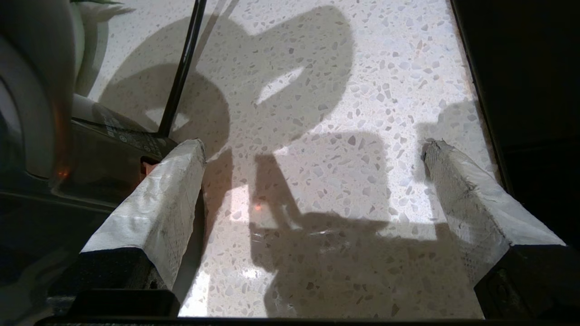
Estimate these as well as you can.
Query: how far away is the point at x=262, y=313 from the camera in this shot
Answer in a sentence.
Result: The z-distance from the camera to the point at x=262, y=313 is 13.7 centimeters.
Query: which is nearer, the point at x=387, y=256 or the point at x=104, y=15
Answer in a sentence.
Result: Comparing the point at x=387, y=256 and the point at x=104, y=15, the smaller distance from the camera belongs to the point at x=387, y=256.
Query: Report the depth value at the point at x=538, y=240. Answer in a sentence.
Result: The distance from the camera to the point at x=538, y=240 is 7.0 centimeters.
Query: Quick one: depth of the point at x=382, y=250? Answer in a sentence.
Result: The estimated depth of the point at x=382, y=250 from the camera is 12.6 centimeters.
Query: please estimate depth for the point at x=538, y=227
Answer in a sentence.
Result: By my estimate, the point at x=538, y=227 is 7.4 centimeters from the camera.
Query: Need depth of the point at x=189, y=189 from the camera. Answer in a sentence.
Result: By my estimate, the point at x=189, y=189 is 10.5 centimeters from the camera.
